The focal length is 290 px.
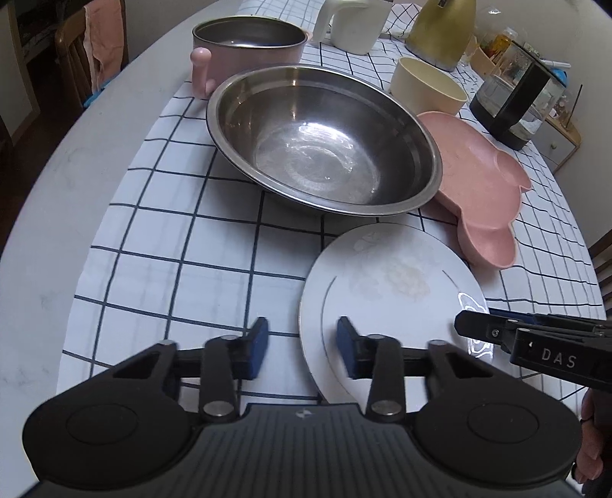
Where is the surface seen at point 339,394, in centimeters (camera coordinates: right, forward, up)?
(2.0, 14.7, -7.9)

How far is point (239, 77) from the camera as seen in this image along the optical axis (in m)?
0.204

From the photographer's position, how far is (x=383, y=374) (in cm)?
7.5

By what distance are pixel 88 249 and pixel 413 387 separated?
236 mm

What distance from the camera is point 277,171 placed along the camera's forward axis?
0.226 meters

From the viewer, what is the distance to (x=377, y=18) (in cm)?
34.4

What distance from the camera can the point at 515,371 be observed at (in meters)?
0.185

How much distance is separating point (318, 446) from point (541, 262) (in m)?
0.363

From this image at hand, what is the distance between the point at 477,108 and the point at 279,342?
0.507 meters

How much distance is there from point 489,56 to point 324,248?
92.4 cm

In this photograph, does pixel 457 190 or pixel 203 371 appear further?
pixel 457 190

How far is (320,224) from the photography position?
21.1cm

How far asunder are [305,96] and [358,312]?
0.201m

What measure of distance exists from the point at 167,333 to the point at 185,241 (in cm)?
6.3

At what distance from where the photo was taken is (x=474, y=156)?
0.310 meters

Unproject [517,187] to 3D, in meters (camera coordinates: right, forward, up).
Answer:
(0.260, 0.270, 0.082)

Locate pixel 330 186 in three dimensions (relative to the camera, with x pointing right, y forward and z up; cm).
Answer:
(2.2, 23.1, 5.6)

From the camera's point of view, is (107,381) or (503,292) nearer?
(107,381)

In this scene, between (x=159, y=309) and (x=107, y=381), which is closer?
(x=107, y=381)

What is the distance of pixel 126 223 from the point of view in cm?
17.6

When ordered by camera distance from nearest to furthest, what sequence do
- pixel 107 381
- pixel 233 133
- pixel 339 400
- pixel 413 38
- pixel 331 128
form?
pixel 107 381, pixel 339 400, pixel 233 133, pixel 331 128, pixel 413 38

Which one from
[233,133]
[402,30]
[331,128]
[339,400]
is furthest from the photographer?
[402,30]

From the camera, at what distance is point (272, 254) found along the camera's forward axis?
190 millimetres
